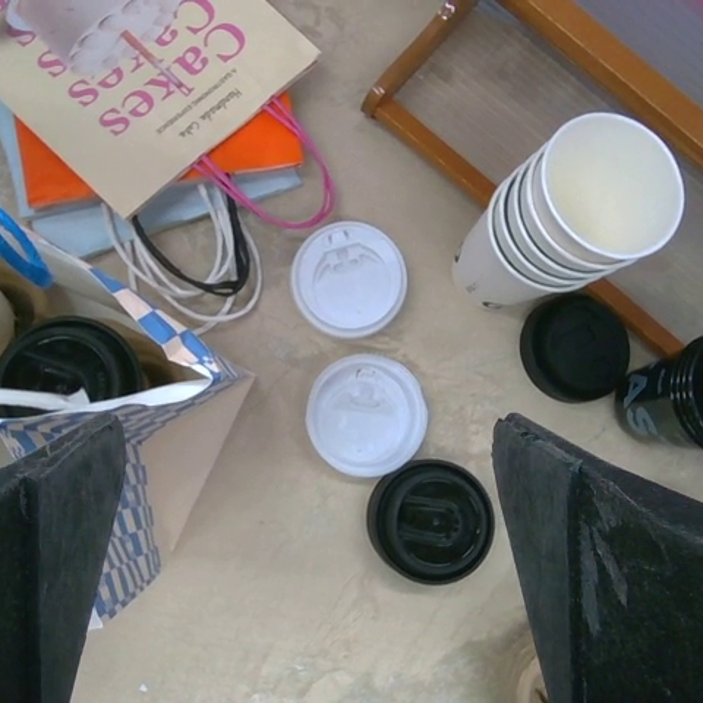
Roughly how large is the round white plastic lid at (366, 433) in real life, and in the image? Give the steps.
True size ≈ 9.2 cm
Endpoints: (366, 355), (366, 476)
Apparent size = 476 - 355 = 121 px
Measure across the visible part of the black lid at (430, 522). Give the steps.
True size ≈ 8.6 cm
Endpoints: (430, 460), (430, 583)
Apparent size = 583 - 460 = 123 px
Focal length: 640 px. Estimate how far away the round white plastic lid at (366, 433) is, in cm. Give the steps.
Depth = focal length · true size / apparent size = 640 · 9.2 / 121 = 48.7 cm
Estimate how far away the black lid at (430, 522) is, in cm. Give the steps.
Depth = focal length · true size / apparent size = 640 · 8.6 / 123 = 44.7 cm
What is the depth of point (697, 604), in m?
0.070
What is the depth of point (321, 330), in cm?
50.2
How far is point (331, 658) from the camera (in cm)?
46.5
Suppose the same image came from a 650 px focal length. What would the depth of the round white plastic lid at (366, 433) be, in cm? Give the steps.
Depth = focal length · true size / apparent size = 650 · 9.2 / 121 = 49.4 cm
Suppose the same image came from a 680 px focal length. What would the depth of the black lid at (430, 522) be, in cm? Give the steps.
Depth = focal length · true size / apparent size = 680 · 8.6 / 123 = 47.5 cm
